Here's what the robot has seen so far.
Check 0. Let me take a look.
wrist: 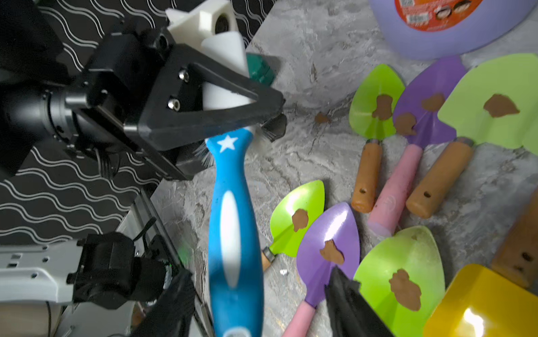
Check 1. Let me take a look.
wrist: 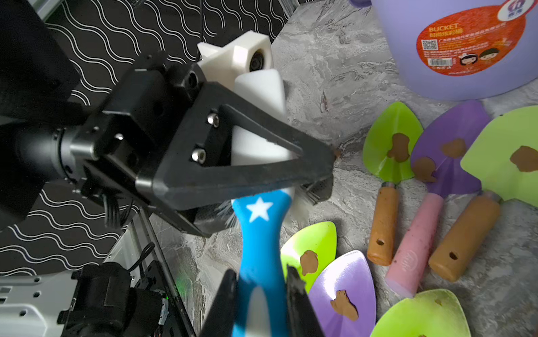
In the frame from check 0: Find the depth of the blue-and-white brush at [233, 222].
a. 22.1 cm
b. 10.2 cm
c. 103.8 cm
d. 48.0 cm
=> b.
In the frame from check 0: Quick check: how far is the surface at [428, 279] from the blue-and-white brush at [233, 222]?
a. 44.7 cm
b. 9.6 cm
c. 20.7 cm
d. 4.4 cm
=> c.
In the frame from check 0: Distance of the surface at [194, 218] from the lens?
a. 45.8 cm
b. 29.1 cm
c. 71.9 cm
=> a.
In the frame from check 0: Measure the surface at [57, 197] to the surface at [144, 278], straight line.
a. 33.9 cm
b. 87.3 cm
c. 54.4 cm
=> a.
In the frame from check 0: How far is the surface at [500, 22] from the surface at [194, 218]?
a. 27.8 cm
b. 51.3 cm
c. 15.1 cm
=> b.
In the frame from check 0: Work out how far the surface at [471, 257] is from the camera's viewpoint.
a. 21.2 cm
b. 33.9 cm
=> a.
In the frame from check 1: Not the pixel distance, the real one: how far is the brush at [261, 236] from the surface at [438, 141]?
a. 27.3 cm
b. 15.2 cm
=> a.
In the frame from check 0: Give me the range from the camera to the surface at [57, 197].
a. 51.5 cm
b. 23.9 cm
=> a.
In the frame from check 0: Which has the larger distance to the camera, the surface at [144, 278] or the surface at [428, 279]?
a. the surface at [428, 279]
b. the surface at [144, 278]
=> b.
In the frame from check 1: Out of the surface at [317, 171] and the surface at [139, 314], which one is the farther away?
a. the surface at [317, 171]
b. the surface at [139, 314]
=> b.
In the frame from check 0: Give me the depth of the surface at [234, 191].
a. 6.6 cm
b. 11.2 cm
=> b.
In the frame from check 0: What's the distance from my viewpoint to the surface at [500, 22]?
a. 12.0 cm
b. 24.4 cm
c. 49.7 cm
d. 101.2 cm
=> b.
